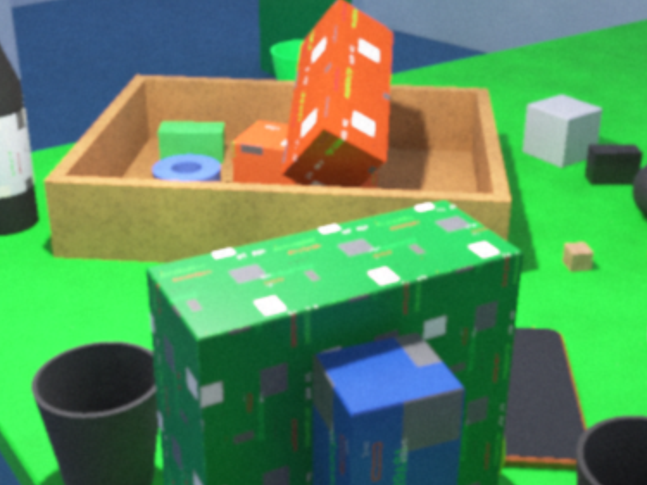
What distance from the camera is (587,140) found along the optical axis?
1060 mm

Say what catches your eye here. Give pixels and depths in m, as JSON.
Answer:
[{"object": "box", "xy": [261, 394], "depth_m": 0.375}, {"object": "block", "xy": [192, 140], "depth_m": 1.035}]

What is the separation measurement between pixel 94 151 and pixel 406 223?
551mm

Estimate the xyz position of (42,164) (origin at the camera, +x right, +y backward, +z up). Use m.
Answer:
(-0.307, -1.051, 0.085)

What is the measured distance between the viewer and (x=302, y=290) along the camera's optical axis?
0.38 metres

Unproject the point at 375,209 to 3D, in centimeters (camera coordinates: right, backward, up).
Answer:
(4.4, -81.2, 2.8)

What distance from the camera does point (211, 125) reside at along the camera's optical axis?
1.05 m

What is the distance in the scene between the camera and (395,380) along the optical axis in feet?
1.19

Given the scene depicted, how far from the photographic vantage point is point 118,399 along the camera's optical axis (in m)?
0.61

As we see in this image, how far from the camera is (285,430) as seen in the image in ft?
1.28

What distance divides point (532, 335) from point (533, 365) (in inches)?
1.57

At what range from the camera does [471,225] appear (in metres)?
0.43

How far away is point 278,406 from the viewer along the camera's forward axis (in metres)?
0.38

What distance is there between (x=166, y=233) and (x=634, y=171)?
501 millimetres
